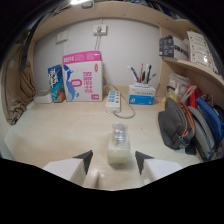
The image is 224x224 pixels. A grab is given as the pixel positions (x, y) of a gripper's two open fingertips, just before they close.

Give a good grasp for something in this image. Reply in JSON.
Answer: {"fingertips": [[106, 138], [130, 138]]}

